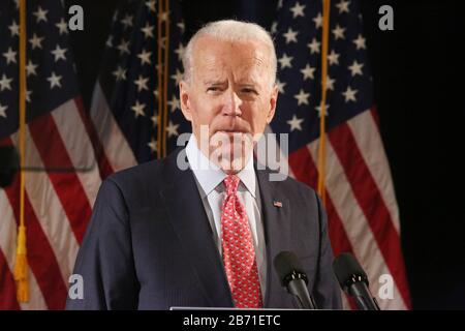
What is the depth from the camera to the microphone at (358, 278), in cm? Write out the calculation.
Edge pixels: (341, 253), (366, 310)
Real size across the line of sight ~ 13.7 cm
Apparent size = sqrt((366 - 341)**2 + (310 - 253)**2) = 62 px
Focal length ~ 1530 px
Depth = focal length * real size / apparent size = 1530 * 13.7 / 62 = 338.1 cm
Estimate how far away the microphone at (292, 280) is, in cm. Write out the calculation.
Edge pixels: (281, 251), (307, 309)
Real size across the line of sight ~ 14.0 cm
Apparent size = sqrt((307 - 281)**2 + (309 - 251)**2) = 64 px
Depth = focal length * real size / apparent size = 1530 * 14.0 / 64 = 334.7 cm
